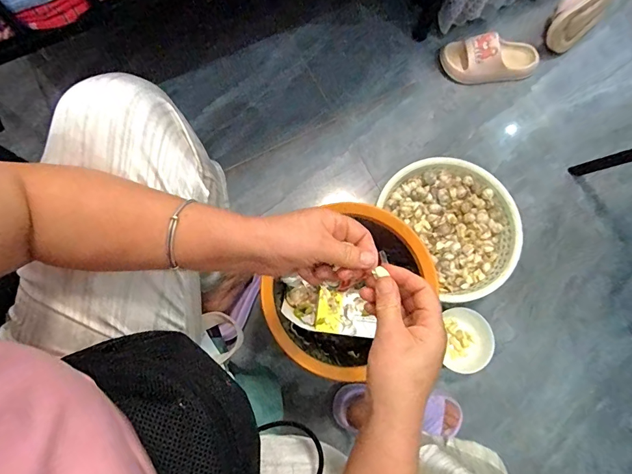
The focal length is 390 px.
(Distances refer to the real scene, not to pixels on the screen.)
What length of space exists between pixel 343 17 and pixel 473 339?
833 millimetres

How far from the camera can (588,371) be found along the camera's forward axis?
832 mm

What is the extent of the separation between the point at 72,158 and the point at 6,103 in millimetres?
729

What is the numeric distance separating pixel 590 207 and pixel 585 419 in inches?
17.99

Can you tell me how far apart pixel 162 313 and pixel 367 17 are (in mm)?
915

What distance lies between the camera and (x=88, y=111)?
37.5 centimetres

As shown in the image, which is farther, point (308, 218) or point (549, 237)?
point (549, 237)

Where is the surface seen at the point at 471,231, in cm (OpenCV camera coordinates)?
(32.0, -1.1, 81.5)

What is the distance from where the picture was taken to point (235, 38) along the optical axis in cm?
96.2

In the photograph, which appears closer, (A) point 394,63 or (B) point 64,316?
(B) point 64,316

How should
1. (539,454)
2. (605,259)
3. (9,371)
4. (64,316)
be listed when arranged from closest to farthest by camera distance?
(9,371)
(64,316)
(539,454)
(605,259)

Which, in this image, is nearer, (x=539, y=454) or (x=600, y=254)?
(x=539, y=454)

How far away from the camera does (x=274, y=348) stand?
82.6cm

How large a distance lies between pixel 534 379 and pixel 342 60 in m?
0.856

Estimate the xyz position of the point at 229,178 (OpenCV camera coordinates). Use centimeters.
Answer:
(-20.2, -13.6, 89.5)

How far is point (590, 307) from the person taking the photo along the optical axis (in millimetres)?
869

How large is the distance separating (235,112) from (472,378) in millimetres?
801

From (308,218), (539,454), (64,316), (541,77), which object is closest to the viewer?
(308,218)

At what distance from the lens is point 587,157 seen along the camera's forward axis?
94.0 cm

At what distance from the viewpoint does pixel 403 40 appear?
100.3 cm

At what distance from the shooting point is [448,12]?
0.884 meters

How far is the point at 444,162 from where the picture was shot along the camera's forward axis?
0.833 meters

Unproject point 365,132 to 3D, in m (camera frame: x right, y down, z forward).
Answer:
(0.119, -0.253, 0.947)
